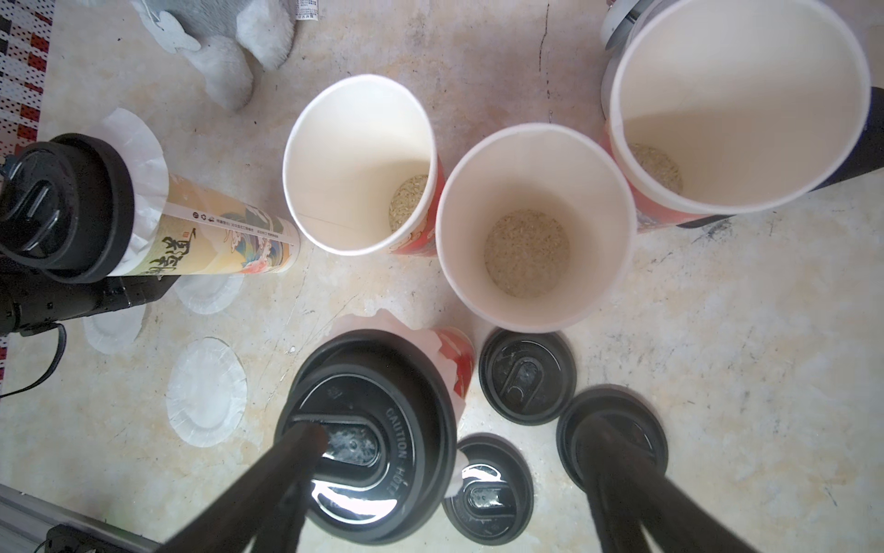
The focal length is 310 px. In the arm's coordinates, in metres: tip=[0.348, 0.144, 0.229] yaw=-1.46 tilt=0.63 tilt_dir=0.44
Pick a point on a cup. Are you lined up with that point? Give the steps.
Cup: at (538, 160)
Spot straight below the gripper: (495, 360)
Error right in the image ~ 0.034 m
Error up in the image ~ 0.112 m
Image right, in the arm's axes = (cos(yaw), sin(yaw)) = (cos(-1.46), sin(-1.46)) = (0.111, -0.994)
Image up, in the arm's axes = (-sin(yaw), cos(yaw)) = (0.994, 0.111)
Move = error right * image right + error up * image up = 0.034 * (0.111, -0.994) + 0.112 * (0.994, 0.111) = (0.115, -0.021) m
New position = tip + move = (0.348, 0.144) + (0.115, -0.021) = (0.463, 0.123) m
Length of the move = sqrt(0.115**2 + (-0.021)**2) = 0.117 m
Lined up (within 0.02 m)? 0.117 >= 0.02, so no
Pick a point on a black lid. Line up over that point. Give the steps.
Black lid: at (526, 363)
Spot straight below the gripper: (495, 360)
Error right in the image ~ 0.028 m
Error up in the image ~ -0.002 m
Image right, in the arm's axes = (cos(yaw), sin(yaw)) = (cos(-1.46), sin(-1.46)) = (0.111, -0.994)
Image up, in the arm's axes = (-sin(yaw), cos(yaw)) = (0.994, 0.111)
Move = error right * image right + error up * image up = 0.028 * (0.111, -0.994) + (-0.002) * (0.994, 0.111) = (0.001, -0.028) m
New position = tip + move = (0.348, 0.144) + (0.001, -0.028) = (0.349, 0.116) m
Length of the move = sqrt(0.001**2 + (-0.028)**2) = 0.028 m
Lined up already (within 0.02 m)? 0.028 >= 0.02, so no
